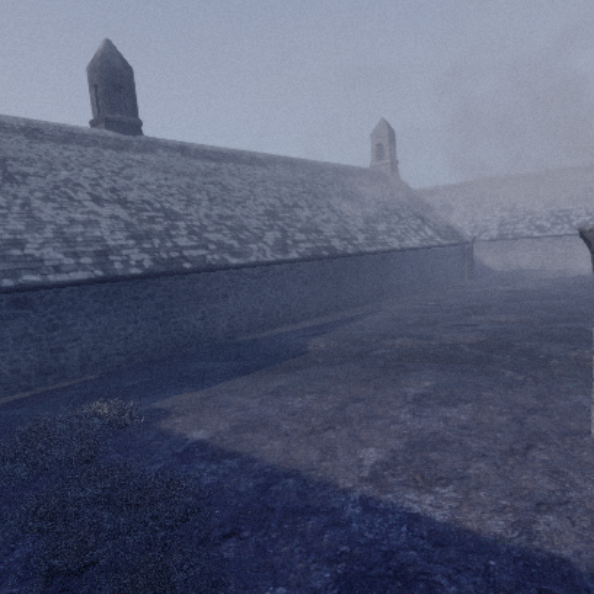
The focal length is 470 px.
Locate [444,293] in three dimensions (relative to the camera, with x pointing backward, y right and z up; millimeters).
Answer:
(-28091, 8970, 176)

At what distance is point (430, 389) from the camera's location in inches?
403

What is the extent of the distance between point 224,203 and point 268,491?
1711 cm

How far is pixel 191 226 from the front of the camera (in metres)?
18.7

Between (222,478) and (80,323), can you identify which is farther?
(80,323)

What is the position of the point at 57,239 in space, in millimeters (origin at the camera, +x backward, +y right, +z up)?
(-14512, -7321, 1731)

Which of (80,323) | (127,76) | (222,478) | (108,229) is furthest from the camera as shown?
(127,76)

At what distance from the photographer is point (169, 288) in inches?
635

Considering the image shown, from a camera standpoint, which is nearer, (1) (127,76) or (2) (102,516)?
(2) (102,516)

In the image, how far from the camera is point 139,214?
17597mm

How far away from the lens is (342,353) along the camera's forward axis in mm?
14429

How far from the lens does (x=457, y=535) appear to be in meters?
5.07

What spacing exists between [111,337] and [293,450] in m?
9.08

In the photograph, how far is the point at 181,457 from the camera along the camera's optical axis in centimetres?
771

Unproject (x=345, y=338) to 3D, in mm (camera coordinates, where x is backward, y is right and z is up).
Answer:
(-16680, 1767, -1519)

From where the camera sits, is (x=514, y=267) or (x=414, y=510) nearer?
(x=414, y=510)

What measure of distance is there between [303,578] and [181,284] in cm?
1300

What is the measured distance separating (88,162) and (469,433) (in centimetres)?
1750

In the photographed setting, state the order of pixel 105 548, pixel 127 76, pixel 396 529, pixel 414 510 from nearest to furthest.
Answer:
pixel 105 548 < pixel 396 529 < pixel 414 510 < pixel 127 76

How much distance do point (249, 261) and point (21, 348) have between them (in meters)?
8.69

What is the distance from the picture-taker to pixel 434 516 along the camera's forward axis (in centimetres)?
547

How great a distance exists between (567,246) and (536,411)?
1420 inches

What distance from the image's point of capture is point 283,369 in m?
13.0
